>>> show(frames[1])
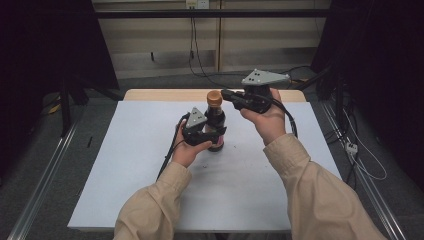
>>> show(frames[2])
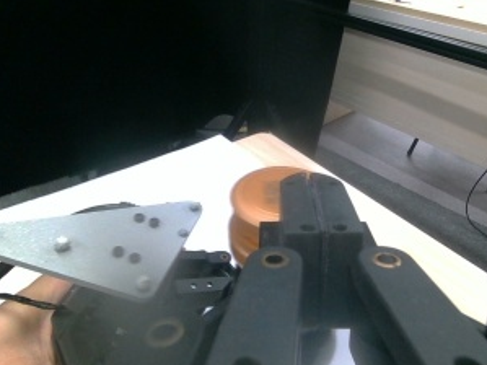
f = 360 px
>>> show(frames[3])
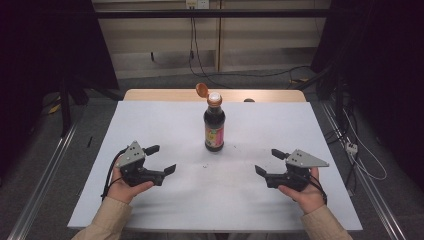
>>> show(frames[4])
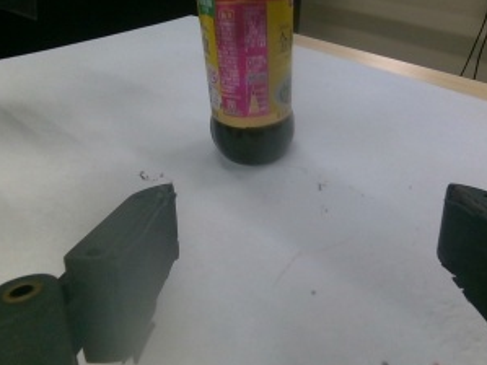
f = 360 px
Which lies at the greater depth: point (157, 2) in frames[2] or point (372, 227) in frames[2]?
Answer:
Point (157, 2) in frames[2].
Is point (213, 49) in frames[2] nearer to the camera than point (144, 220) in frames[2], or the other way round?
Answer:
Point (144, 220) in frames[2].
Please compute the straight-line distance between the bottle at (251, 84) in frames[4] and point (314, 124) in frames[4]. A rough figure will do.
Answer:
About 11cm.
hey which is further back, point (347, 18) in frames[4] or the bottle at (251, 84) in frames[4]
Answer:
Point (347, 18) in frames[4].
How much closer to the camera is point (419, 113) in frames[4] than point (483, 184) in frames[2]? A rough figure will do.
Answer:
127cm.
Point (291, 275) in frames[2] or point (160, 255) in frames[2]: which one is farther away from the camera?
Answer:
Point (160, 255) in frames[2].
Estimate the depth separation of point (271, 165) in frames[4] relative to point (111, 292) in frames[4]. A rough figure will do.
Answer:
About 21cm.
